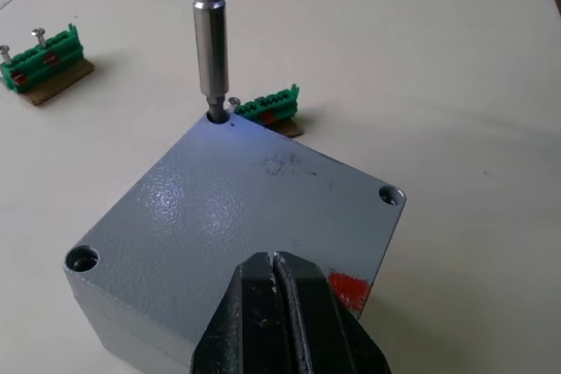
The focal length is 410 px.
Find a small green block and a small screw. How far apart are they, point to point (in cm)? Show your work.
Small green block: at (271, 108), depth ≈ 20.8 cm
Small screw: at (3, 51), depth ≈ 19.6 cm
Offset across the image ≈ 13.4 cm
Depth offset = 20.8 − 19.6 = 1.2 cm
Total distance = √(offset across the image² + depth offset²) = √(13.4² + 1.2²) = 13.5 cm
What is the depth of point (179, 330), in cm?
9.5
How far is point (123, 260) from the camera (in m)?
0.105
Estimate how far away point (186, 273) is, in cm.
10.5
